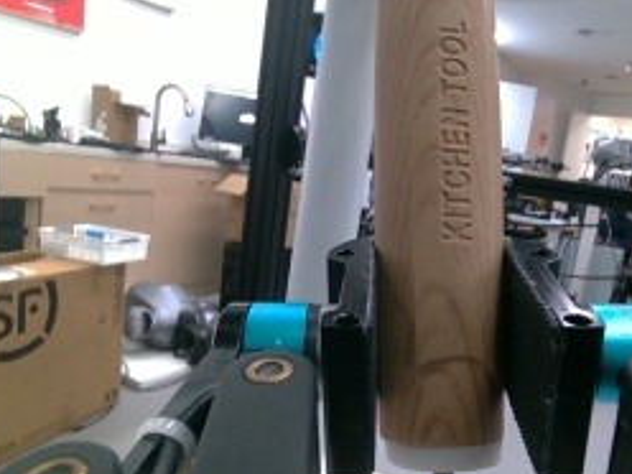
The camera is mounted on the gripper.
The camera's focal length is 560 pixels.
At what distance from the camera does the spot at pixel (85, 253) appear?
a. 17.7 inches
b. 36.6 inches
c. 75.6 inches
c.
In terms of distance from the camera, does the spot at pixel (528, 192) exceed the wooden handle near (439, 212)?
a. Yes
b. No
a.
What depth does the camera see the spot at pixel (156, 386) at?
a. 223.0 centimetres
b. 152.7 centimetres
a.
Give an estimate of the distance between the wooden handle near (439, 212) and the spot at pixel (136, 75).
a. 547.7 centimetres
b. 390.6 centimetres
b.
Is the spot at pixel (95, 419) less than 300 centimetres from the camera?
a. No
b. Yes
b.
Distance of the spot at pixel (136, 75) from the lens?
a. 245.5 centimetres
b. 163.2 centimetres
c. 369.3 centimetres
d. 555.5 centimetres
c.
